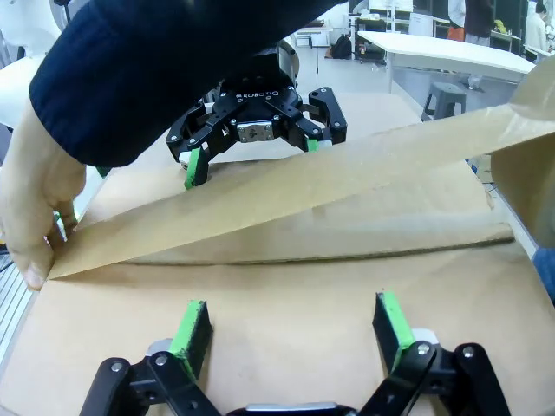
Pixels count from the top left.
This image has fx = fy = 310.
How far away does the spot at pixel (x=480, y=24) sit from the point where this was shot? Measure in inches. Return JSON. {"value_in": 119.7}
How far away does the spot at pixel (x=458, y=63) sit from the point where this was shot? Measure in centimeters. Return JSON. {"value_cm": 114.6}
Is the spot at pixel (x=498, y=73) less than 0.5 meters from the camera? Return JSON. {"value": false}
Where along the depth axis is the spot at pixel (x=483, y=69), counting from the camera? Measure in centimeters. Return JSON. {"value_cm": 114.7}
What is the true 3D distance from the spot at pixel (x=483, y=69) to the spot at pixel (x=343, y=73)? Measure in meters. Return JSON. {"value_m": 2.496}
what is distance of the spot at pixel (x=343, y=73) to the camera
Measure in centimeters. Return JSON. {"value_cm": 342.1}
